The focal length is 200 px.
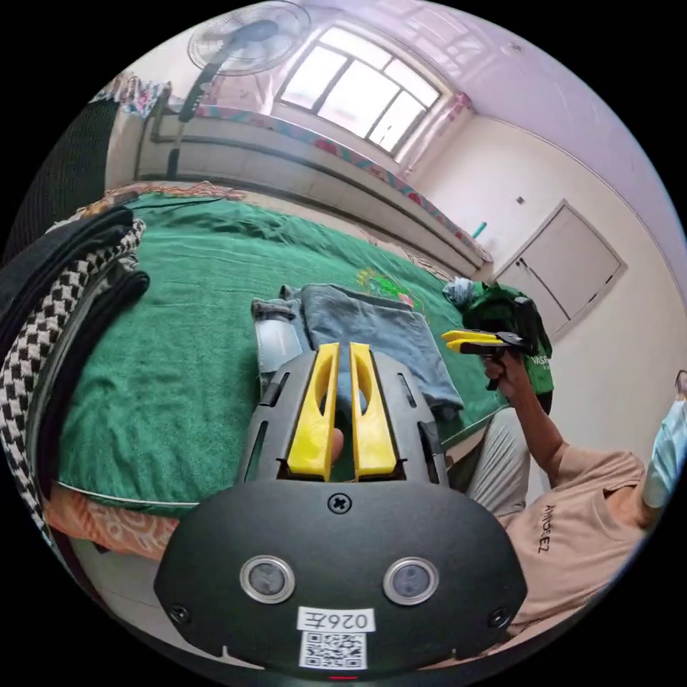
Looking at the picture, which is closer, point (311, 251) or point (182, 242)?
point (182, 242)

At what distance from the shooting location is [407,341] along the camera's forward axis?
60.7 centimetres

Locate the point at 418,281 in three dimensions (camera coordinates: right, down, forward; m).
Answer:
(0.430, -0.408, 1.117)

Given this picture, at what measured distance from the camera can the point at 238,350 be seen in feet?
1.174

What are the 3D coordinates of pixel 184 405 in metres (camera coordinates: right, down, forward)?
(-0.258, 0.088, 0.254)

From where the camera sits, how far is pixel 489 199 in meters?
2.742

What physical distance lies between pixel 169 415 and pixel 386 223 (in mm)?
2420

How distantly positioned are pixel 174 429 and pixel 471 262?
13.213 feet

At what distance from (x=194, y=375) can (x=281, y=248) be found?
545 millimetres

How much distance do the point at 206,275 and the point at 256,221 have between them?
1.267 ft

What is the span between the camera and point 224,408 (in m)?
0.287

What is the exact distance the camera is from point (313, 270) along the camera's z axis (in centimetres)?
63.7

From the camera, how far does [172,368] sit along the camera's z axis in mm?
271

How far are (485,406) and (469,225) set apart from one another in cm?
411.7

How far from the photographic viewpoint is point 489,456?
0.557 meters

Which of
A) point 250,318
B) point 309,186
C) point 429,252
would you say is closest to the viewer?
point 250,318

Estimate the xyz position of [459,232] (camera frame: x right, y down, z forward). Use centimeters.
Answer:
(159.8, -166.7, 232.5)

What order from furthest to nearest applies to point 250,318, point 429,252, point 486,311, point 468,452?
point 429,252 → point 486,311 → point 468,452 → point 250,318

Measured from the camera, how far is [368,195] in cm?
164.1

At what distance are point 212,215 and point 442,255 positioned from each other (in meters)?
3.001

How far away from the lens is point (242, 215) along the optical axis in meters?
0.620

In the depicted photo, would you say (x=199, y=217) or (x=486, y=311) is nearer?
(x=199, y=217)

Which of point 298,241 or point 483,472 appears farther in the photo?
point 298,241
